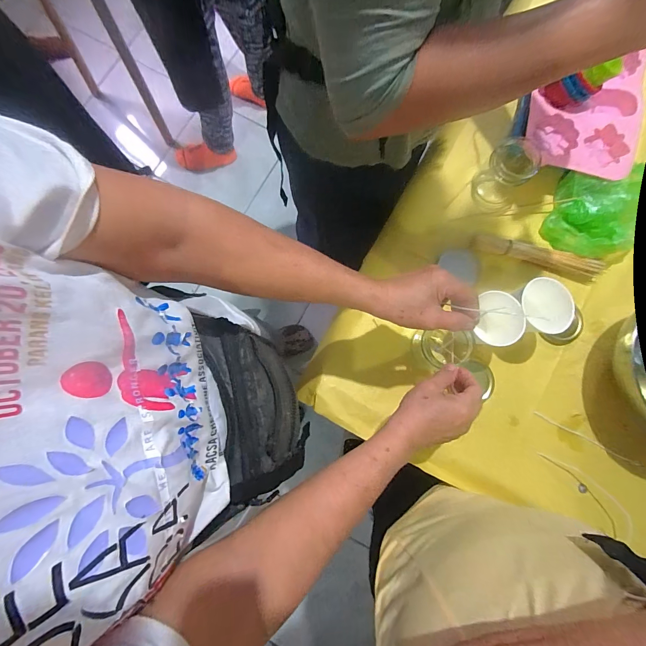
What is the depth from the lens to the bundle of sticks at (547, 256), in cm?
50.8
